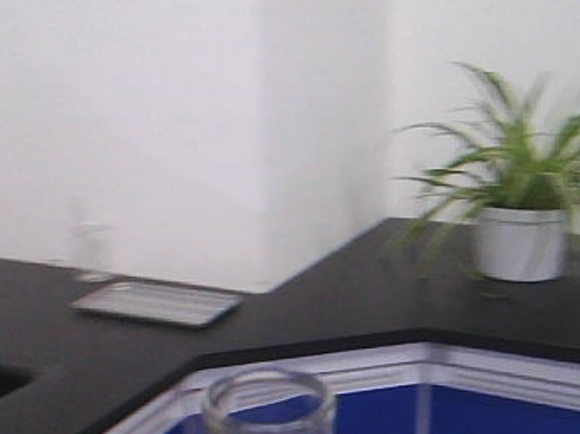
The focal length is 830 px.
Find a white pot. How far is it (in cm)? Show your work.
Position in the image: (518, 243)
Endpoints: (475, 244), (565, 244)
Apparent size = 565 - 475 = 90 px
Physical size ≈ 15.0 cm
Depth = focal length × physical size / apparent size = 830 × 15.0 / 90 = 138.3 cm
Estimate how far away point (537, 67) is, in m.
1.73
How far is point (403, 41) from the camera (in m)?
1.83
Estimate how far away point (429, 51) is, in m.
1.82
